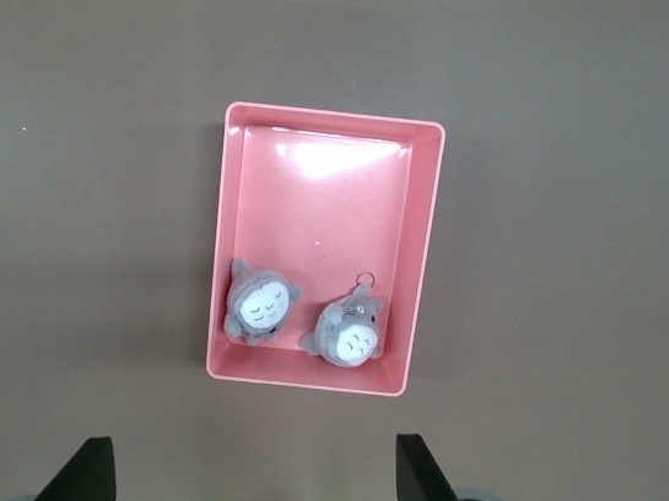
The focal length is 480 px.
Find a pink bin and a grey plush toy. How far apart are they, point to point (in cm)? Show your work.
Pink bin: pixel (328, 193), depth ≈ 62.9 cm
Grey plush toy: pixel (261, 299), depth ≈ 59.2 cm
Difference in the image plane ≈ 16.3 cm
Depth difference = 62.9 - 59.2 = 3.7 cm
Distance = sqrt(difference in the image plane^2 + depth difference^2) = sqrt(16.3^2 + 3.7^2) = 16.7 cm
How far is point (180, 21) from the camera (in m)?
0.591
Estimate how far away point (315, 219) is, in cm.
63.7
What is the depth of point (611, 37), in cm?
58.2
